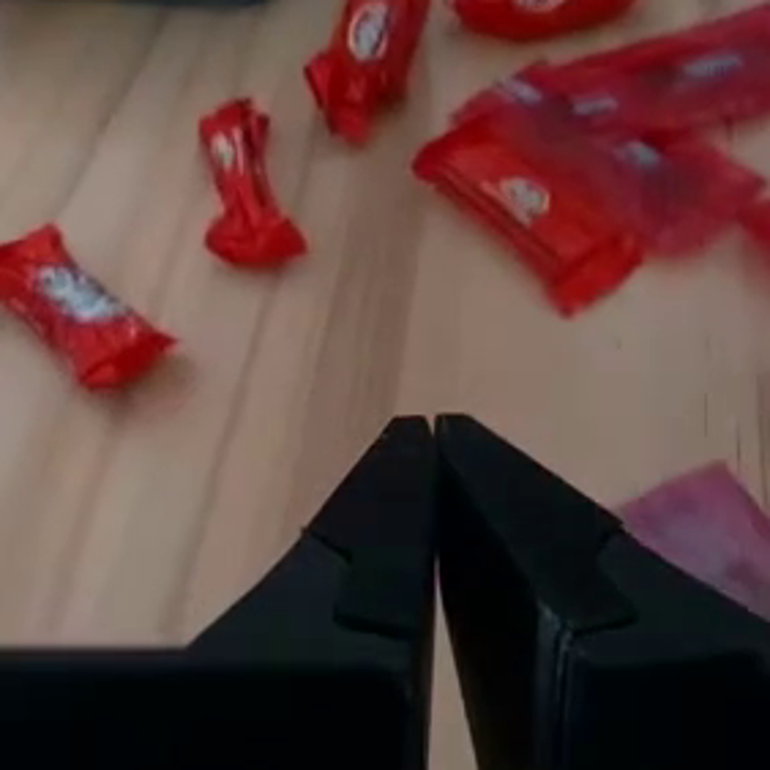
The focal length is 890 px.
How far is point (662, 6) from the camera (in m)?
0.395
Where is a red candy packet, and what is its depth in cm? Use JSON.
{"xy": [99, 334], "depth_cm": 28.8}
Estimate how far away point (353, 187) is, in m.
0.344
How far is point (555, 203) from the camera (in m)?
0.315
